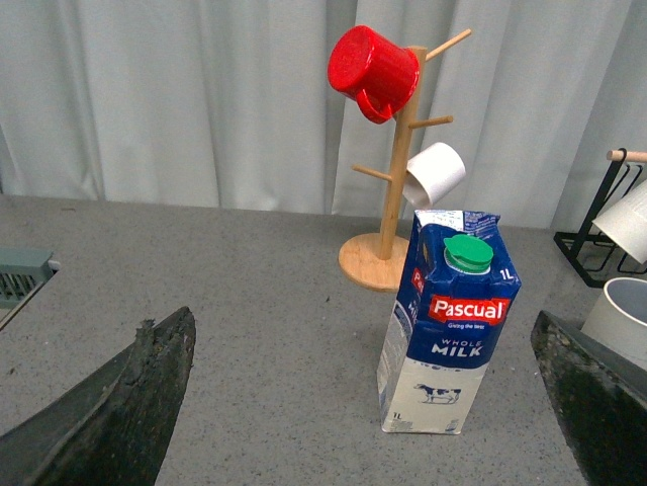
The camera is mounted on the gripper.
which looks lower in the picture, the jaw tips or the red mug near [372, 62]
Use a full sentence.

The jaw tips are lower in the picture.

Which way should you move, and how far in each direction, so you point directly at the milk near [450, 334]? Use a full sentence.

To center the milk near [450, 334] on the tool axis, the gripper moves 8.0 cm right and 12.7 cm down.

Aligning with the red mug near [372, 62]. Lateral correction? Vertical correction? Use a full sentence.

The gripper is lined up with the red mug near [372, 62] once it moves 3.8 cm right and 2.9 cm up.

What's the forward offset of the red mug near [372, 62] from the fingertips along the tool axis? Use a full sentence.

The remaining forward travel before the fingers are even with the red mug near [372, 62] is 34.1 cm.

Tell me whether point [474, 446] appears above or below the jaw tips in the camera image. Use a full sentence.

In the camera image, point [474, 446] is below the jaw tips.

